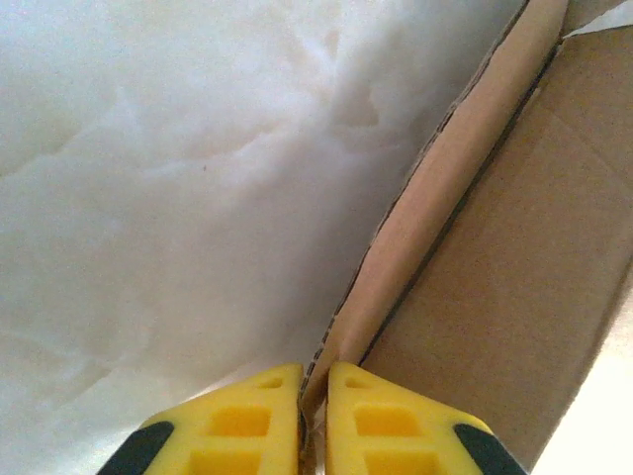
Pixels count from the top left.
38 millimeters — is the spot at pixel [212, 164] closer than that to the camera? no
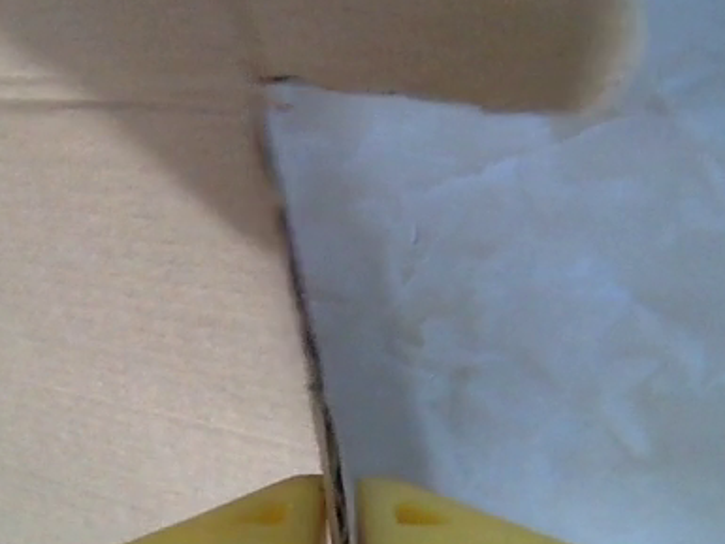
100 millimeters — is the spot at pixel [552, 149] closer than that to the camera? no
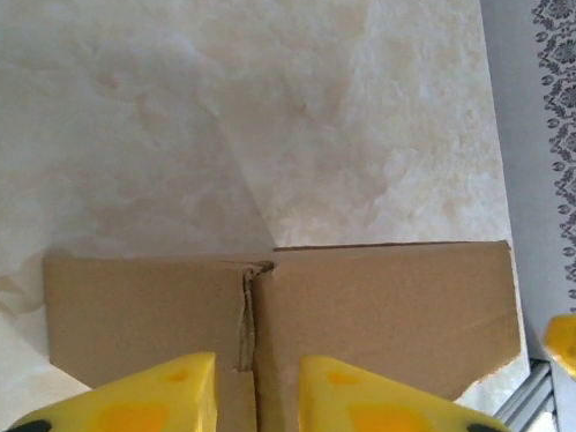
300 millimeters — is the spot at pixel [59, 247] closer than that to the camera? yes
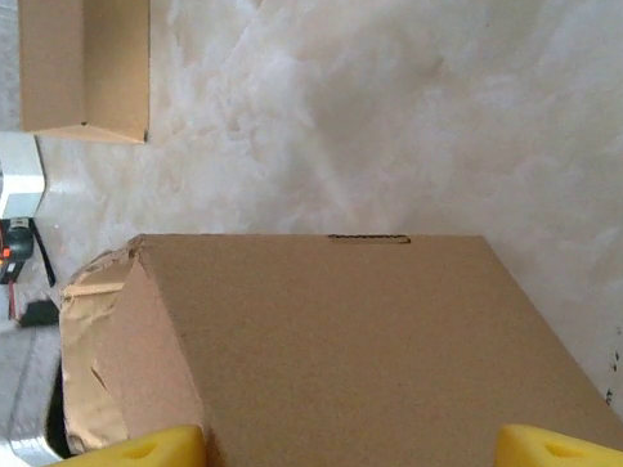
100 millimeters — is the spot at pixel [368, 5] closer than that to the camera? no
